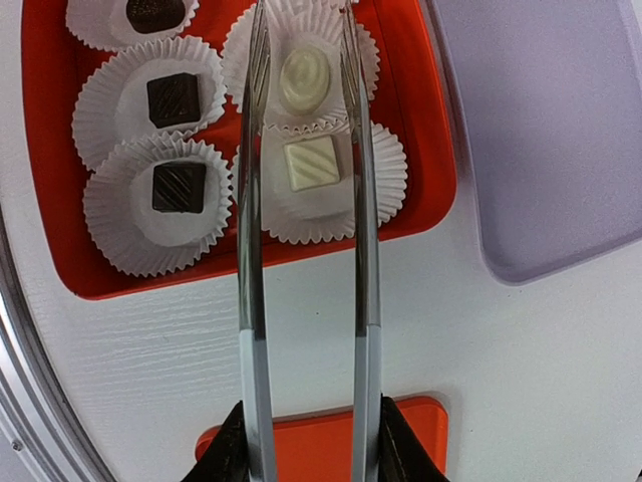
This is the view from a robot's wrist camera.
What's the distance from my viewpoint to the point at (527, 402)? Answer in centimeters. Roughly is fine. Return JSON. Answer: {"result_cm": 23}
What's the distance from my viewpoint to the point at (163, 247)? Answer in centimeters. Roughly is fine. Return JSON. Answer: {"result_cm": 18}
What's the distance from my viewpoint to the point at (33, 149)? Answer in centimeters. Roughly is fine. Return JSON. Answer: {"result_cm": 12}
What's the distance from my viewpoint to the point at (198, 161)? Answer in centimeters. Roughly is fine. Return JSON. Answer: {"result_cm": 17}
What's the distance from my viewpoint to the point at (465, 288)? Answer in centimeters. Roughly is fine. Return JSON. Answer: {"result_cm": 21}
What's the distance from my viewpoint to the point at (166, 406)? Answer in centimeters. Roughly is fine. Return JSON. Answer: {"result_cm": 21}
